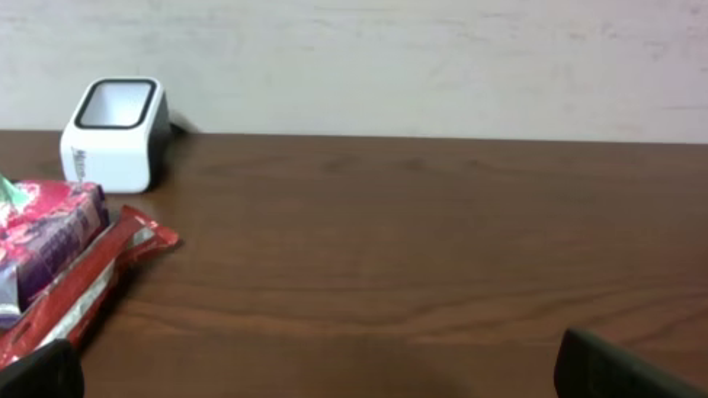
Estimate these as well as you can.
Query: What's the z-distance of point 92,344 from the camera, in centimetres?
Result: 29.1 cm.
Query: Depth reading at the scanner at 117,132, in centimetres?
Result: 43.4 cm.
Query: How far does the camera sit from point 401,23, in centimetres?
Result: 54.1 cm.
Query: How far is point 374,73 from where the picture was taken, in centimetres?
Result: 56.8 cm.
